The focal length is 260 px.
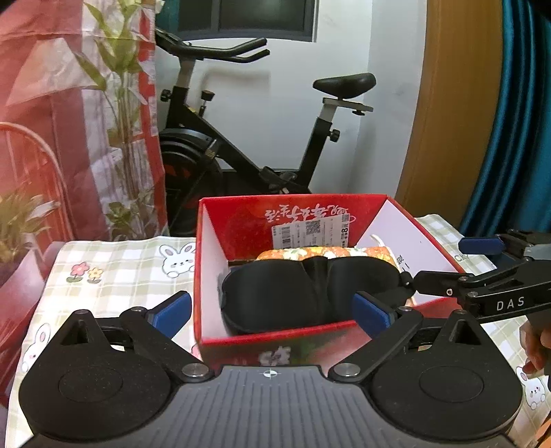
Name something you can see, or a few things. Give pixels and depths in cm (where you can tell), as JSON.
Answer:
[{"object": "black eye mask", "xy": [303, 293], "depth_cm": 27.6}, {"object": "orange floral cloth", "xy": [293, 253], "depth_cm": 32.9}, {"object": "red cardboard box", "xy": [293, 214], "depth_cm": 39.1}, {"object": "exercise bike", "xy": [241, 165], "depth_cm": 105.0}, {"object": "blue curtain", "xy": [523, 121]}]

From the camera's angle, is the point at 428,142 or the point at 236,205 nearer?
the point at 236,205

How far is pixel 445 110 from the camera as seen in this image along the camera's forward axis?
579mm

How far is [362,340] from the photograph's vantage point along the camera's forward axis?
212 millimetres

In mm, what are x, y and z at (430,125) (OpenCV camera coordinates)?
(481, -323, 615)

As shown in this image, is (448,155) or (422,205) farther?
(422,205)

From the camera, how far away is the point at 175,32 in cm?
103.2

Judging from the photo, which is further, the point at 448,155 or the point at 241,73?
the point at 241,73

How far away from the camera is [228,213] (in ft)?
1.209

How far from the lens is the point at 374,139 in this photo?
41.36 inches

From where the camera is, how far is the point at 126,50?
51.9 cm

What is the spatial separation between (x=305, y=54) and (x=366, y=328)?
4.222ft

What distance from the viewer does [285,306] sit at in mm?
259

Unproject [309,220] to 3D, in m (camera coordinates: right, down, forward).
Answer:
(0.061, -0.019, 0.401)

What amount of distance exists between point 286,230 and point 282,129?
0.973 metres

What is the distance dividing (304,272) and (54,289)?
0.431 m

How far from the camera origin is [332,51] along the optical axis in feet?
3.288

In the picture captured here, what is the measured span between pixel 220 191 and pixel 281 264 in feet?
2.870
